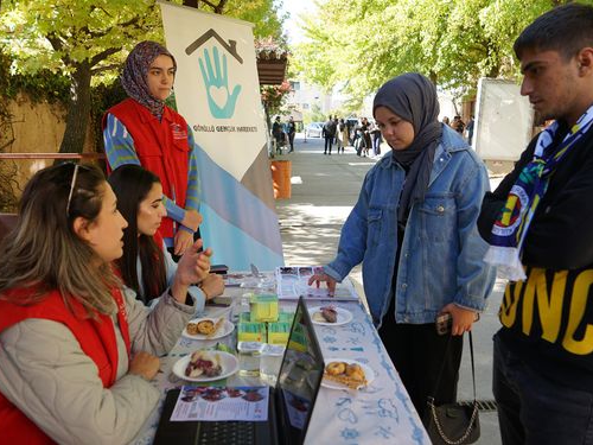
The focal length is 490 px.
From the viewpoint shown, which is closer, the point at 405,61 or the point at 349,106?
the point at 405,61

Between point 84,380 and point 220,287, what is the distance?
1.17m

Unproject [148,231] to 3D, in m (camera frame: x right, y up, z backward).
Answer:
(-0.65, -0.04, -2.15)

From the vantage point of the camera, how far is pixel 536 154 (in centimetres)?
151

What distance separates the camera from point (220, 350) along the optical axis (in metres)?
1.75

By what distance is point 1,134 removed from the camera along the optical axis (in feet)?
26.2

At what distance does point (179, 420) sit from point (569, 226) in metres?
1.15

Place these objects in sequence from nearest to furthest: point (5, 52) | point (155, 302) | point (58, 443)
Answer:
point (58, 443) < point (155, 302) < point (5, 52)

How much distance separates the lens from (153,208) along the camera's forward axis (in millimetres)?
2160

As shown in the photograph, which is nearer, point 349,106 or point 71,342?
point 71,342

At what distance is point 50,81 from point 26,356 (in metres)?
9.83

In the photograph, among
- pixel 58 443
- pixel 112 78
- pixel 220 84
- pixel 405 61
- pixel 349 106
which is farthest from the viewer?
pixel 349 106

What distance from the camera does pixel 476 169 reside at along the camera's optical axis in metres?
2.08

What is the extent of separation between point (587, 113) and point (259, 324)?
52.5 inches

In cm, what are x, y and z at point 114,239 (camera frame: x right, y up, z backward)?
(-53, -5, -143)

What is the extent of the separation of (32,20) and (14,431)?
21.9 feet

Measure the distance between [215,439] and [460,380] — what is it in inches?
98.6

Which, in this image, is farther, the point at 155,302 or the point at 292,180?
the point at 292,180

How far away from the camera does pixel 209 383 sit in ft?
5.08

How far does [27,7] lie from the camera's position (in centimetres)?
589

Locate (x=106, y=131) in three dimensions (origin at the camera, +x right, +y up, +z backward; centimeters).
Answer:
(-114, 55, -293)

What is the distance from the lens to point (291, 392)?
125 cm

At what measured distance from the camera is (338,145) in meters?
24.8
